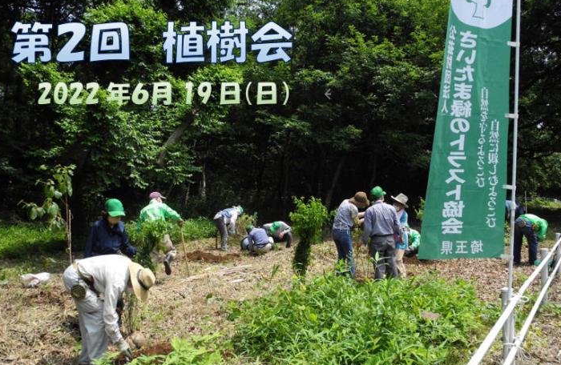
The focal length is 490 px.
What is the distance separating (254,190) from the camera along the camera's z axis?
1049 inches

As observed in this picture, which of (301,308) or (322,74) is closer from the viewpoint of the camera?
(301,308)

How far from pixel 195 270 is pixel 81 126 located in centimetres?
543

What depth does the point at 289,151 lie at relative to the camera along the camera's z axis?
23.7m

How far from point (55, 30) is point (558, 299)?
63.7 feet

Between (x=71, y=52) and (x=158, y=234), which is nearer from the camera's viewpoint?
(x=158, y=234)

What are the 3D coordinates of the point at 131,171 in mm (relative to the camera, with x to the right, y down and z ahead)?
(-4234, -308, 13955)

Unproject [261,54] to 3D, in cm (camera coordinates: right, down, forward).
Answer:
(-47, -324, 1236)

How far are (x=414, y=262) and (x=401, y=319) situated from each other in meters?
5.62

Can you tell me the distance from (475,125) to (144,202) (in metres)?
17.9

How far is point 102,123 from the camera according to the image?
41.6 feet

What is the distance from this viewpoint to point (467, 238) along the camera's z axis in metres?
4.76

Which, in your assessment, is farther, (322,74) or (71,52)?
(322,74)

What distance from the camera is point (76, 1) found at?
18.7 meters

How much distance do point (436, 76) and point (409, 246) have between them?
9.45 m

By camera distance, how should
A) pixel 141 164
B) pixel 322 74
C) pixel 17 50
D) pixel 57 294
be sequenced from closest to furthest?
pixel 57 294, pixel 17 50, pixel 141 164, pixel 322 74

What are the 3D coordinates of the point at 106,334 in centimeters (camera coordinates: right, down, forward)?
(-177, 155, 498)

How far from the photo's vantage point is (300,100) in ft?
65.8

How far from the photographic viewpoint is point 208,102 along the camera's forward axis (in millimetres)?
15657

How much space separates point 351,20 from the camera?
65.0 feet

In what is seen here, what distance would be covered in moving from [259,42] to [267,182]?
15269mm

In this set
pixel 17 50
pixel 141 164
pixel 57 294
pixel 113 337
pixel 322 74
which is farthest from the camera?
pixel 322 74

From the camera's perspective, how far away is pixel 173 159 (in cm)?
1588
